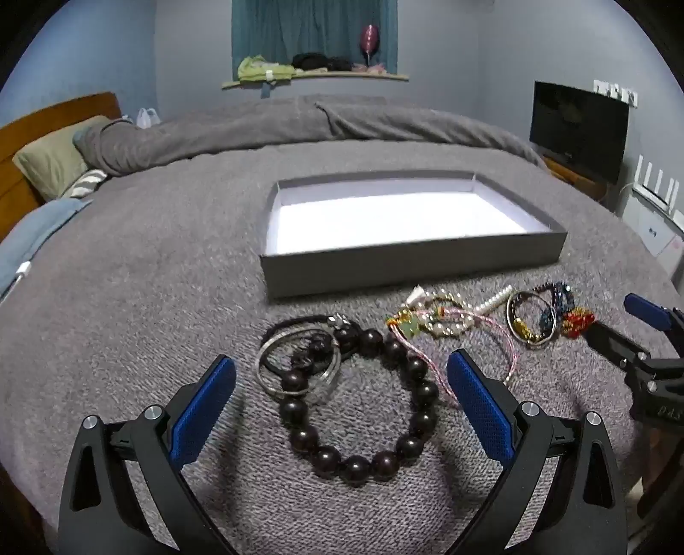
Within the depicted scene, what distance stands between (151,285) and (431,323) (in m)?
0.245

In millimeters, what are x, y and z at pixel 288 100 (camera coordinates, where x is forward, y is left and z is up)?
(1037, 261, 878)

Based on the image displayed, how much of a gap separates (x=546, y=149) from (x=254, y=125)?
1601 mm

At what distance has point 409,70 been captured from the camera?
5.644 feet

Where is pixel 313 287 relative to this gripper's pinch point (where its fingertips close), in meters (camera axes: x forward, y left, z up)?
(0.047, 0.019, 0.032)

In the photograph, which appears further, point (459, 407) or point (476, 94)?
point (476, 94)

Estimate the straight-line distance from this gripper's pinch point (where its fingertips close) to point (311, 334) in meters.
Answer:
0.033

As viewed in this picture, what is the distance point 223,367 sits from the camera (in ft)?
0.331

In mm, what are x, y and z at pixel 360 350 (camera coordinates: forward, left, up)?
(146, -10, -38)

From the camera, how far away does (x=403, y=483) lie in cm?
10.1

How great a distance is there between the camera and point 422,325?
0.156m

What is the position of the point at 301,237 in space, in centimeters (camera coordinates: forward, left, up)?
(25.7, 4.1, 4.5)

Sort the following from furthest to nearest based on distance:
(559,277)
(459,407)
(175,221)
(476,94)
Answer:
(476,94) > (175,221) > (559,277) > (459,407)

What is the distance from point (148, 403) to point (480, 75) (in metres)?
2.885

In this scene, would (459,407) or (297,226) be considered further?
(297,226)

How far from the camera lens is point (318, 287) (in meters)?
0.178

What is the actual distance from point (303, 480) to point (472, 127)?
95.8 cm

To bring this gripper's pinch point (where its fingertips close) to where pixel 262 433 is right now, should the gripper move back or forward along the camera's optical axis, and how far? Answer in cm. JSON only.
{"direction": "back", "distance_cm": 1.8}

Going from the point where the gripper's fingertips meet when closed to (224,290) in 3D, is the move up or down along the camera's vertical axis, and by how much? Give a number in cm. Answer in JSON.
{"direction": "up", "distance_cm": 2.8}

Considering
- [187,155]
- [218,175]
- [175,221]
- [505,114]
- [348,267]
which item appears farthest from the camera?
[505,114]

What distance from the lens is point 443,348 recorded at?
145mm

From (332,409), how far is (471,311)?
10.8 centimetres

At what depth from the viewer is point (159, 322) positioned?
16.6 centimetres

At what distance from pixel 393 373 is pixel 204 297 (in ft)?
0.505

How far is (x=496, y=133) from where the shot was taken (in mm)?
691

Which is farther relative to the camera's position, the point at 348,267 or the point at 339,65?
the point at 339,65

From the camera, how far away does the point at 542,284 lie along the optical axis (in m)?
0.189
